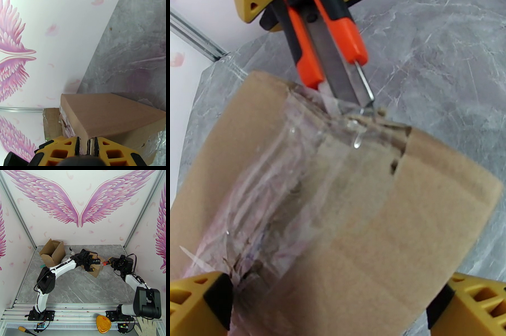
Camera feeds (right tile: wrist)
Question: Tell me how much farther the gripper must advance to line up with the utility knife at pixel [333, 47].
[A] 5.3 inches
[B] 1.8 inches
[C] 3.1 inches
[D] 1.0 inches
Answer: [B] 1.8 inches

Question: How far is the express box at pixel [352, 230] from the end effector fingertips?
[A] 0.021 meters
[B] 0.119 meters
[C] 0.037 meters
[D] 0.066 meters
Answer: [C] 0.037 meters

